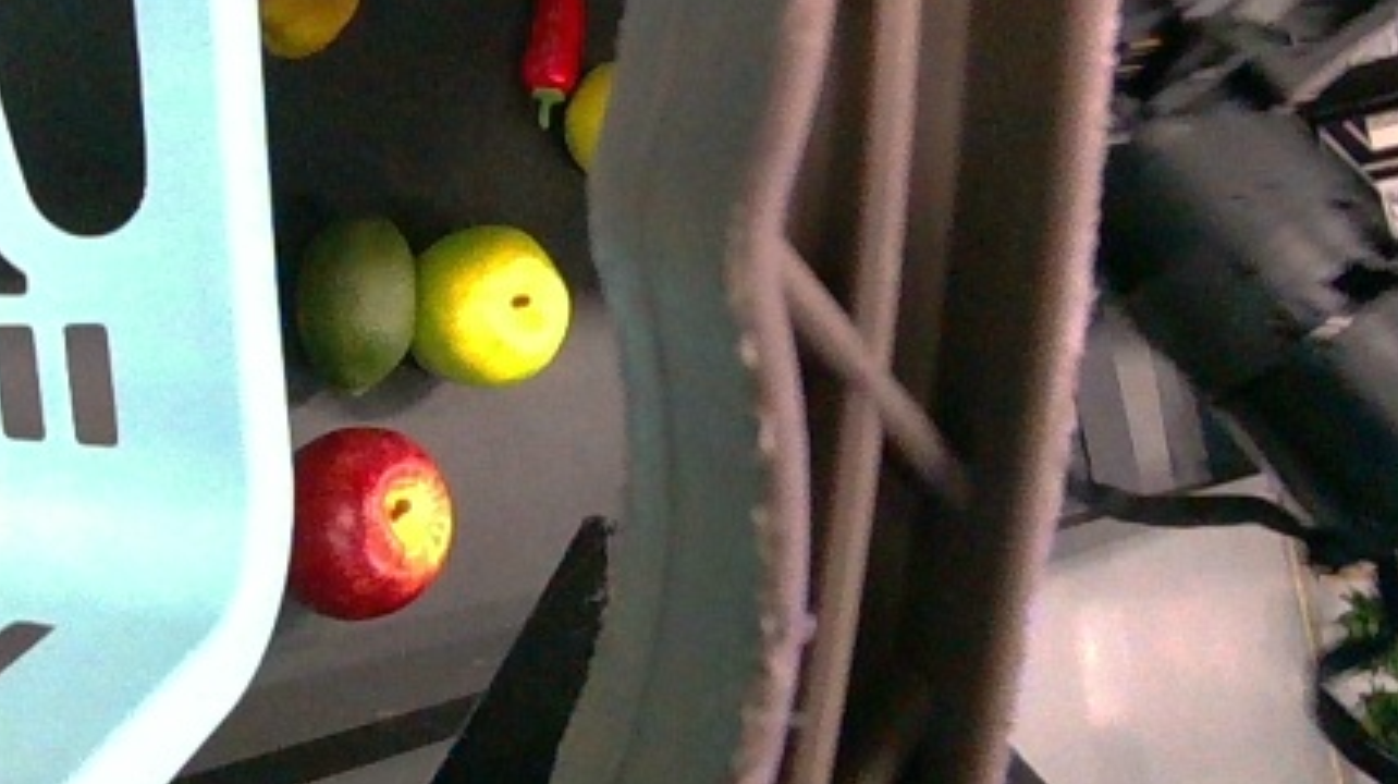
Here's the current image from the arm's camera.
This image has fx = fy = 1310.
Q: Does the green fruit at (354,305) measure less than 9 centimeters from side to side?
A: yes
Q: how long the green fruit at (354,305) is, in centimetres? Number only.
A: 7.3
